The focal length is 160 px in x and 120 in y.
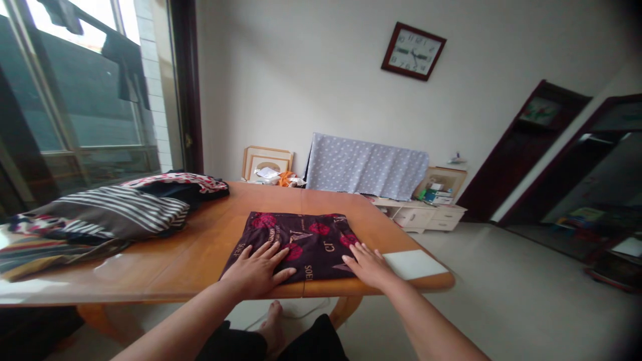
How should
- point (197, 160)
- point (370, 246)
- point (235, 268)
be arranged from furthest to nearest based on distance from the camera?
point (197, 160) > point (370, 246) > point (235, 268)

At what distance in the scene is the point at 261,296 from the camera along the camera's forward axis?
1.016ft

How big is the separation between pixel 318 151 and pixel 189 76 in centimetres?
111.2

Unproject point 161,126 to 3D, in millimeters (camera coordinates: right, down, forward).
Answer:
(-1288, -618, 1280)

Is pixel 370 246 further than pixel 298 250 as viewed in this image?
Yes

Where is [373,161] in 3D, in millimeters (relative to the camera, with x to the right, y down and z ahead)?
(533, -325, 1667)

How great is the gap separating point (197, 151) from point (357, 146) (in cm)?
146.2

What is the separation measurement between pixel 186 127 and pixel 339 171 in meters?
1.363

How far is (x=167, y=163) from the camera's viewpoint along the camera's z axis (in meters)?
1.450

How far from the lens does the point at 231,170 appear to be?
5.783ft

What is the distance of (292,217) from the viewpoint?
62.5 cm

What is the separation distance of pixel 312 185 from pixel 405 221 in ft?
4.247

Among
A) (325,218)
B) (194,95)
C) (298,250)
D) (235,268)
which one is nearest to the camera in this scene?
(235,268)

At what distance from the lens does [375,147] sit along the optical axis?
161.1 centimetres

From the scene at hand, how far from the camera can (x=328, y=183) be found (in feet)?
5.585

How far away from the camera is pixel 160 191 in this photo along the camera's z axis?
0.570m

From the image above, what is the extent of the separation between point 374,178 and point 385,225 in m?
1.150

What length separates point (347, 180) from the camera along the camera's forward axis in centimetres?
171.4

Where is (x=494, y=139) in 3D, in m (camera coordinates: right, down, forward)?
(2.178, -0.776, 2.039)

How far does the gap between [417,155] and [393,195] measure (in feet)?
2.114

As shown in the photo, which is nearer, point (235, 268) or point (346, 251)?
point (235, 268)

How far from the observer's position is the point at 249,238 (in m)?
0.474

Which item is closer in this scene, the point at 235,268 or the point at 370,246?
the point at 235,268
